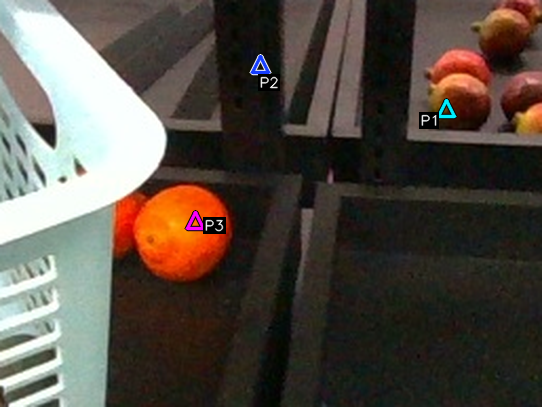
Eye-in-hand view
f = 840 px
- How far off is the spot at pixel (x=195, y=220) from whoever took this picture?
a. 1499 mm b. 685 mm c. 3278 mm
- b.
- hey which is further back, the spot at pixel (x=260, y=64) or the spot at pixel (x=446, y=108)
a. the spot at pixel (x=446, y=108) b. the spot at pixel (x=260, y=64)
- a.
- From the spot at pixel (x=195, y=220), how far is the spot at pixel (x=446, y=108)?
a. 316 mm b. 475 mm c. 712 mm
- b.
